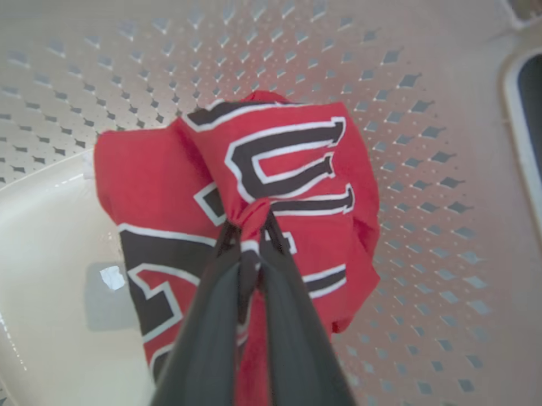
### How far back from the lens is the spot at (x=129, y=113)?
About 6 in

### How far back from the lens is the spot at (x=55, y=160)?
About 6 in

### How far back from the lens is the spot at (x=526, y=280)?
About 4 in

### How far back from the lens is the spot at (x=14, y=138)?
About 5 in

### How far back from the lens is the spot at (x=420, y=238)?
About 6 in

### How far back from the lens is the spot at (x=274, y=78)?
About 6 in

